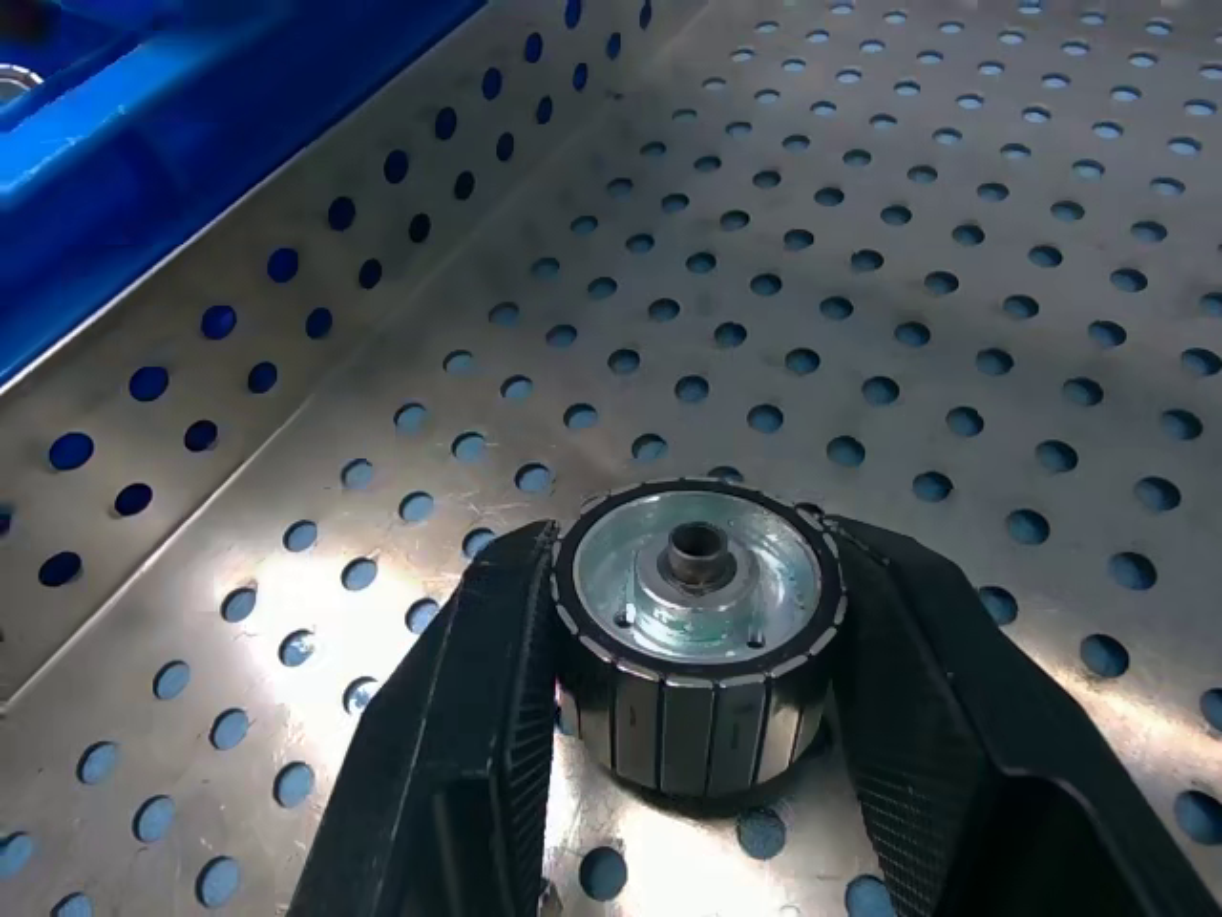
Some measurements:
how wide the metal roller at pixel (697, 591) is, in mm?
around 29 mm
